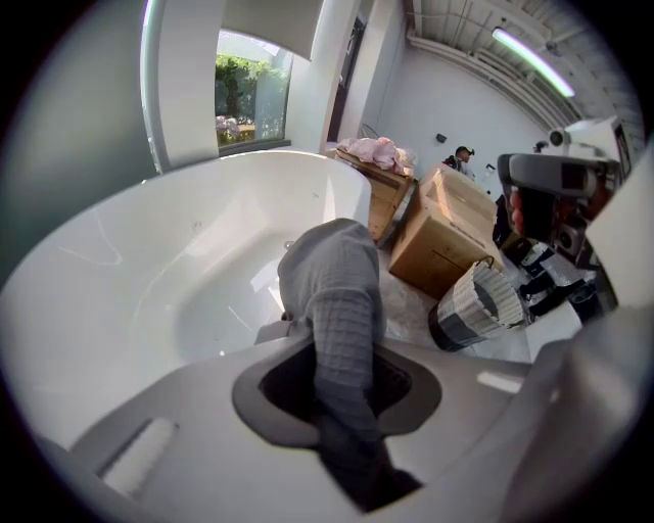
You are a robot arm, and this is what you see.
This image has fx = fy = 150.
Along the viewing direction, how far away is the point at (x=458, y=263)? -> Roughly 0.660 meters.
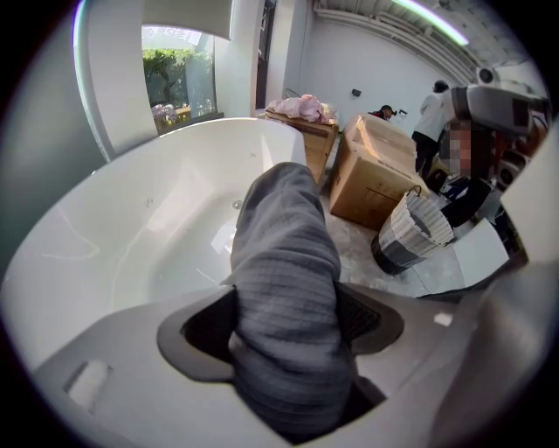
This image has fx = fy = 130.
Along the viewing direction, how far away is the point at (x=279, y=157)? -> Roughly 0.573 meters.
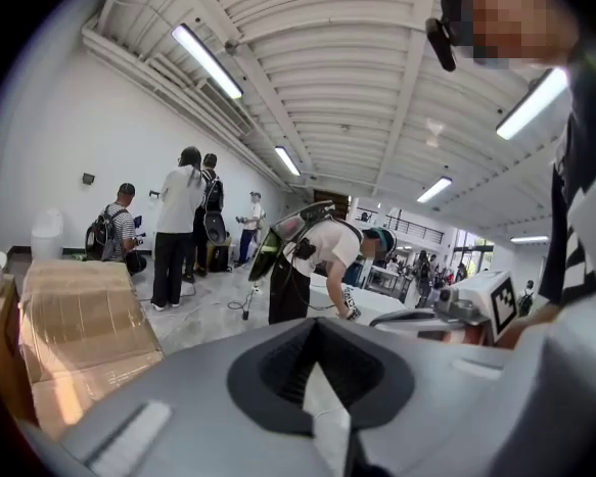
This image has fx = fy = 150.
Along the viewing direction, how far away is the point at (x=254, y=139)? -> Roughly 3.003 meters.
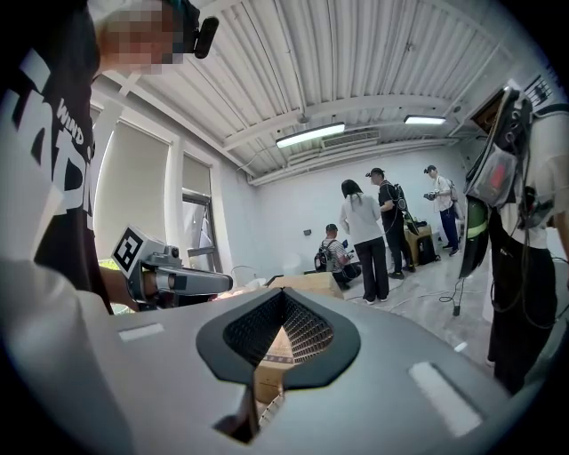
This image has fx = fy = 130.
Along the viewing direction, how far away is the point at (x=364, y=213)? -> Roughly 1.354 meters.
